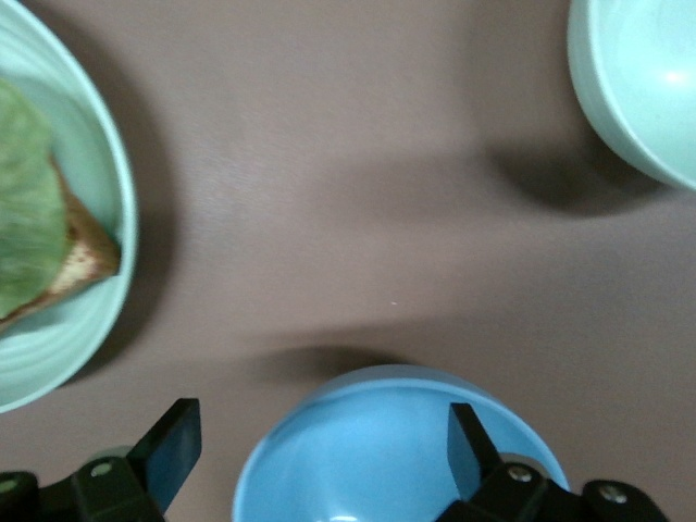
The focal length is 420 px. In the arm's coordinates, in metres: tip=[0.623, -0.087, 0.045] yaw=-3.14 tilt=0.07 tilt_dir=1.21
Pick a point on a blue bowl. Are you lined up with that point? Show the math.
Blue bowl: at (396, 457)
Spot straight below the gripper: (330, 393)
Error right in the picture ≈ 0.031 m
Error up in the picture ≈ -0.036 m
Picture right, in the arm's axes = (cos(yaw), sin(yaw)) = (cos(-3.14), sin(-3.14)) = (-1.000, -0.002)
Picture up, in the arm's axes = (-sin(yaw), cos(yaw)) = (0.002, -1.000)
Move = error right · picture right + error up · picture up = 0.031 · (-1.000, -0.002) + (-0.036) · (0.002, -1.000) = (-0.031, 0.036) m
Goal = tip + move = (0.623, -0.087) + (-0.031, 0.036) = (0.592, -0.051) m
Distance to move = √((-0.031)² + 0.036²) = 0.048 m
Lined up (within 0.02 m)? 0.048 ≥ 0.02, so no
